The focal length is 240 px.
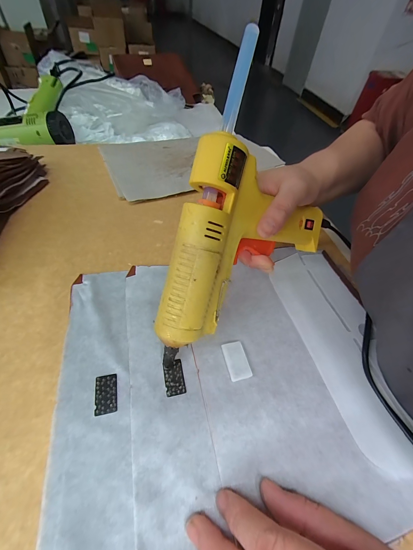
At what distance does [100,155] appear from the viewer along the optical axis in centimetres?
42.5

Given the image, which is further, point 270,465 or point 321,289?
point 321,289

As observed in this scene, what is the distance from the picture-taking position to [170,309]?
0.603 feet

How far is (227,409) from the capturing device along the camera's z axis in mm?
190

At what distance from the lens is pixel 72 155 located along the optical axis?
43.0 centimetres

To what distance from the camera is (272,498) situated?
0.147 m

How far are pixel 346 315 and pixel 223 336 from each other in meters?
0.135

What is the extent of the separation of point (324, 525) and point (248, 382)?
0.294 feet

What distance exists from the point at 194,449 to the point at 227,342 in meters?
0.086

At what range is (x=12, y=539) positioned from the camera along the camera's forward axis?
0.140m

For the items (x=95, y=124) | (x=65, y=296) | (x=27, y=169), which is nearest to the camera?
(x=65, y=296)

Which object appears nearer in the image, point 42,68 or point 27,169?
point 27,169

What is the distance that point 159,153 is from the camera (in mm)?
455

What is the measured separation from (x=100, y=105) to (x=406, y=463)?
2.428ft

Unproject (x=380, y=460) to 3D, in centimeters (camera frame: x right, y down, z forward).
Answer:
(12.6, 13.4, 17.4)

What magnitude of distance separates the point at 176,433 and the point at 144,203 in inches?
11.54

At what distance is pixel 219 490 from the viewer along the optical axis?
0.159 m

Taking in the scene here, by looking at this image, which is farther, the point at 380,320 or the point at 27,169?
the point at 27,169

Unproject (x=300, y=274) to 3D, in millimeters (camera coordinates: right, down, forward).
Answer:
(112, 0, 287)

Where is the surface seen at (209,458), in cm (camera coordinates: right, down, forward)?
(0.2, 13.0, 17.0)

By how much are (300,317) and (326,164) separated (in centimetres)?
18.3

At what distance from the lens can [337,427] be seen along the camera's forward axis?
18.6 centimetres

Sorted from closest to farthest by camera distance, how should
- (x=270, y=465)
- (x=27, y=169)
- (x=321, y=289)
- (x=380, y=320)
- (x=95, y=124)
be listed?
1. (x=270, y=465)
2. (x=380, y=320)
3. (x=321, y=289)
4. (x=27, y=169)
5. (x=95, y=124)
